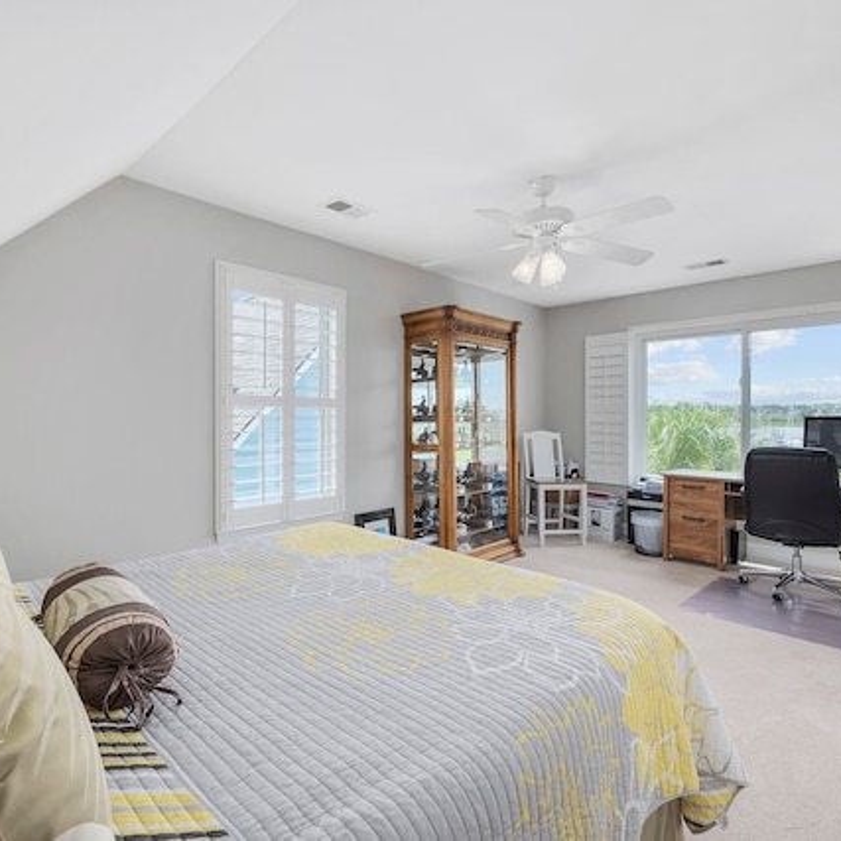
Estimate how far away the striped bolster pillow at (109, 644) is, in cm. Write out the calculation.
Edges: (59, 574), (145, 724)
True span ≈ 33.7 cm
Apparent span = √((145 - 59)² + (724 - 574)²) = 173 px
Focal length ≈ 550 px
Depth = focal length × true span / apparent span = 550 × 33.7 / 173 = 107.1 cm
